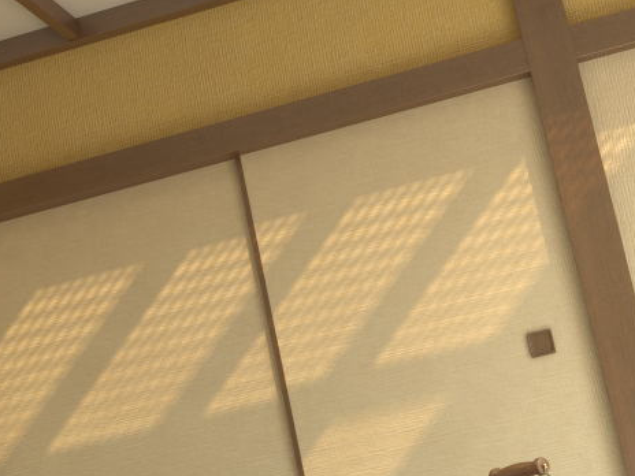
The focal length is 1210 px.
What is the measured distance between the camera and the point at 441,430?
4.81 meters

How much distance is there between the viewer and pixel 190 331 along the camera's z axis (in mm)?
5180

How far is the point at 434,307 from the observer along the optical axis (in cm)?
491

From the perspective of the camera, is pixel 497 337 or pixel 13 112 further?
pixel 13 112

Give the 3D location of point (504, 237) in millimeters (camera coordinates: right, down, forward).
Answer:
(757, -3, 4895)

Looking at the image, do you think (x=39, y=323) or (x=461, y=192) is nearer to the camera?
(x=461, y=192)

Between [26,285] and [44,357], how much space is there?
334 millimetres

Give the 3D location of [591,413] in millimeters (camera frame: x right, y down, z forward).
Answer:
(1078, 689, 4676)

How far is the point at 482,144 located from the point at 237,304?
4.01 feet

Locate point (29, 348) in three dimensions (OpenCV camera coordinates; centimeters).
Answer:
(-125, 48, 535)

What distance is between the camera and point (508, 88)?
5.00 meters

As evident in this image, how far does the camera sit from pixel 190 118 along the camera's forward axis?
5.33 m

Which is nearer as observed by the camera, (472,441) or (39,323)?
(472,441)

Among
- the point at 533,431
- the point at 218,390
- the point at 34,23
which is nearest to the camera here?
the point at 533,431

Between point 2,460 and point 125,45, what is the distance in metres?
1.88

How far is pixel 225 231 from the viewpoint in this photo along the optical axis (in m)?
5.22

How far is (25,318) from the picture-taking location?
17.7 ft

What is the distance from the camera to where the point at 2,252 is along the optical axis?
215 inches

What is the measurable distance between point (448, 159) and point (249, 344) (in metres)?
1.13

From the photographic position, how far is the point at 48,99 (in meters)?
5.51

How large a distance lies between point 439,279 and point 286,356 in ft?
2.33

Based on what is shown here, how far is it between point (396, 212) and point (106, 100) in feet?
4.59

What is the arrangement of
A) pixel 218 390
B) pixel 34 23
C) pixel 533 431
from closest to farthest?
pixel 533 431
pixel 218 390
pixel 34 23
